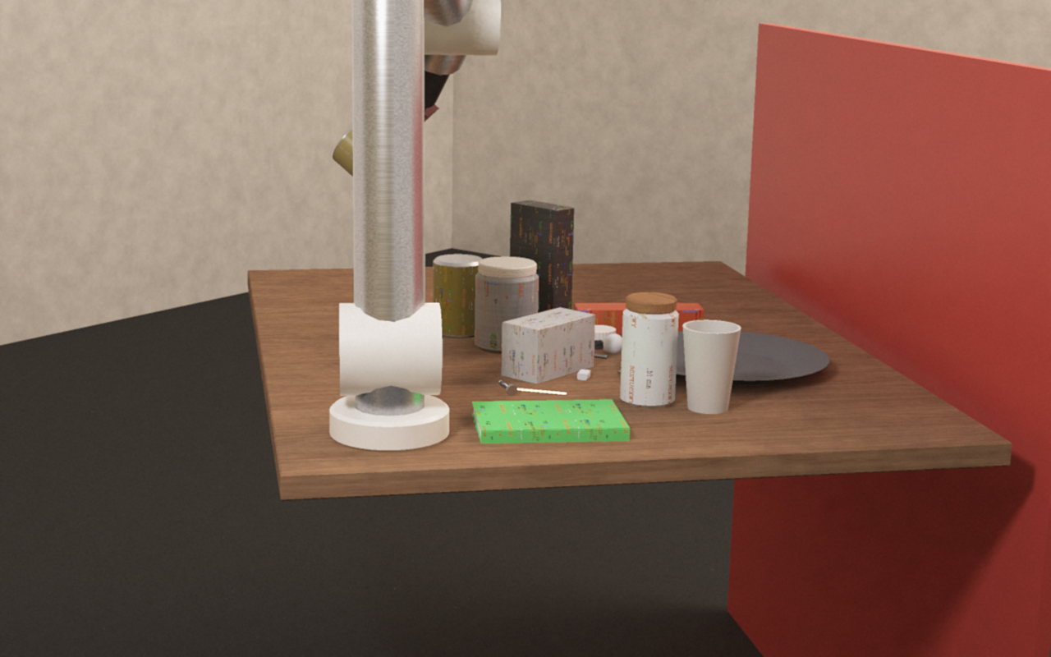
Distance of the book at x=549, y=421 from the lens, in metres?
Answer:
1.86 metres
distance camera the can at x=456, y=293
Measure in metres.
Answer:
2.29 metres
camera distance: the jar at x=649, y=350 less than the box at x=545, y=247?
Answer:
Yes
From this vantage point, how far off is pixel x=612, y=371, in metres?
Answer:
2.15 metres
depth from camera for pixel x=935, y=284
Measure in metres.
Answer:
2.17 metres
Checking: how far is the can at x=456, y=293 from pixel x=612, y=371, in metres?
Answer:
0.28 metres
In terms of depth, which comes first from the camera: pixel x=567, y=25 or pixel x=114, y=34?
Answer:
Pixel x=114, y=34
